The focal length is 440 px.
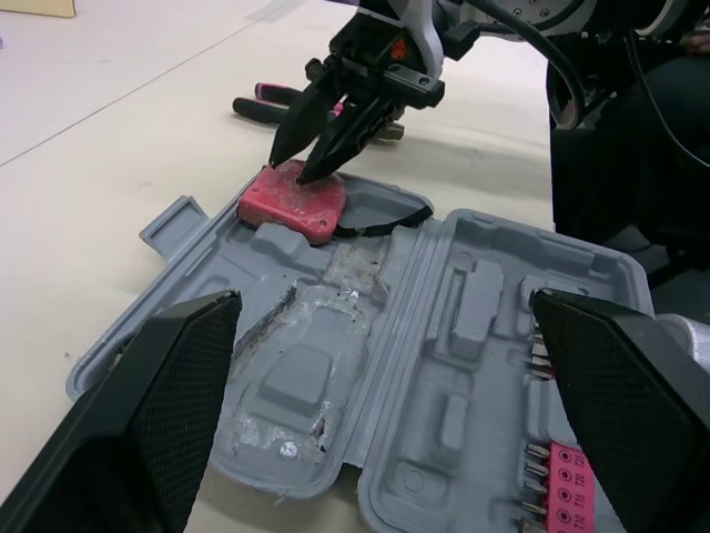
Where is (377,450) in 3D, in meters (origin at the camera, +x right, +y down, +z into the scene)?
(0.012, 0.074, 0.174)

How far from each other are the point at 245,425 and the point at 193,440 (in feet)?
0.41

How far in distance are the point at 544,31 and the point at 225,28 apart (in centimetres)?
43.9

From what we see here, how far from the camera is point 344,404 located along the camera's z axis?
19.9cm

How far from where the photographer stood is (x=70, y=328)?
229 millimetres

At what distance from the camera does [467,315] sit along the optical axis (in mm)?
227

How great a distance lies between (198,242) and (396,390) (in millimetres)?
138

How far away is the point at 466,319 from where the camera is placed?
0.23m

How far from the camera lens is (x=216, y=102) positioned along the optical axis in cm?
42.3

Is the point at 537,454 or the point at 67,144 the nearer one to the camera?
the point at 537,454

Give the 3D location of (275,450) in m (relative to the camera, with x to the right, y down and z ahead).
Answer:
(-0.030, 0.077, 0.182)

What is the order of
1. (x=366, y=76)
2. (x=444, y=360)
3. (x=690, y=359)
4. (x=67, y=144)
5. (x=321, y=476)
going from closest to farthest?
(x=690, y=359)
(x=321, y=476)
(x=444, y=360)
(x=366, y=76)
(x=67, y=144)

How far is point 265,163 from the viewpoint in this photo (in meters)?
0.35

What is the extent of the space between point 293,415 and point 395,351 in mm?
56

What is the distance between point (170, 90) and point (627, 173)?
2.576 ft

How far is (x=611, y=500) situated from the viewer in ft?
0.24

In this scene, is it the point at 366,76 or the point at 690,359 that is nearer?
the point at 690,359

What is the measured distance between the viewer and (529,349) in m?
0.22

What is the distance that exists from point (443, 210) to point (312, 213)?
10.8cm

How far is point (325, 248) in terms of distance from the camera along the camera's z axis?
27.4 cm

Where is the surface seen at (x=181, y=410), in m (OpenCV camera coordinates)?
(-0.026, 0.023, 0.069)

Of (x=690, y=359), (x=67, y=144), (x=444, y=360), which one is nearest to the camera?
(x=690, y=359)

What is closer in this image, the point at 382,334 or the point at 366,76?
the point at 382,334
